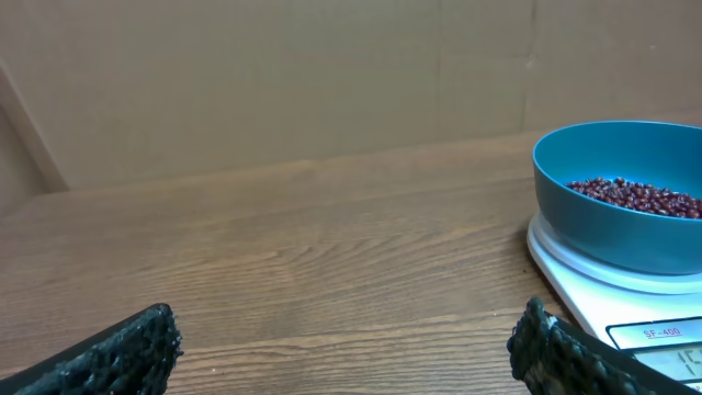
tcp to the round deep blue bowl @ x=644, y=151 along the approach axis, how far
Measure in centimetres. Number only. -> 25.4
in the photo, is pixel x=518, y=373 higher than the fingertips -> no
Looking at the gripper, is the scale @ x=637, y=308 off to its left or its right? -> right
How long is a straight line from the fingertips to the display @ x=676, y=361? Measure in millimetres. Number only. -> 253
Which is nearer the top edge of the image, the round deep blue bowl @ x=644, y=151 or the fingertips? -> the round deep blue bowl @ x=644, y=151
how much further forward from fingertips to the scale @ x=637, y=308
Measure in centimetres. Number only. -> 12.4
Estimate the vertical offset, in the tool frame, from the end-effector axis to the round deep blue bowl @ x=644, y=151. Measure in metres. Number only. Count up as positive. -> -0.036
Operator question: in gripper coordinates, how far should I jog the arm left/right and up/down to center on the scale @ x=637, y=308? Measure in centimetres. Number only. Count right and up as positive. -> 20.7, -11.2
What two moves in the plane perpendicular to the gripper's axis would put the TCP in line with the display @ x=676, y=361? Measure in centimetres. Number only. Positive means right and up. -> 20.6, -12.0
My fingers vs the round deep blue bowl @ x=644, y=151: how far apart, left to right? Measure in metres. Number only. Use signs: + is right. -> 0.280
